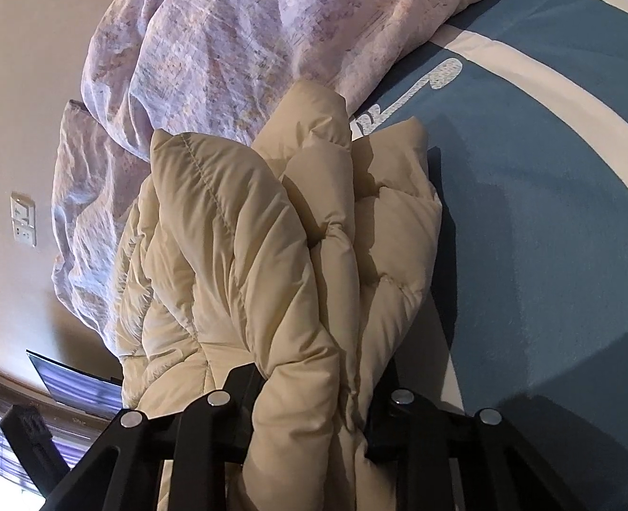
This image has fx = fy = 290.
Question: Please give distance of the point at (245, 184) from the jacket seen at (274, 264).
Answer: 27 millimetres.

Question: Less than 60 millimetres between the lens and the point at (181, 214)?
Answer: Nope.

